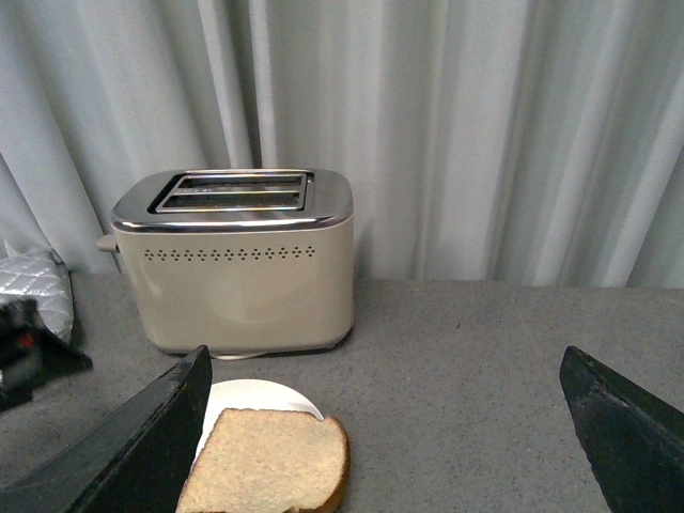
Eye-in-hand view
**Question:** With the least rotation, the arm should get the toaster off the edge of the image. Should the camera yaw left or right?
**Answer:** right

**Question:** After a top-bottom mirror of this image, would the toaster sit in the left or right half?
**Answer:** left

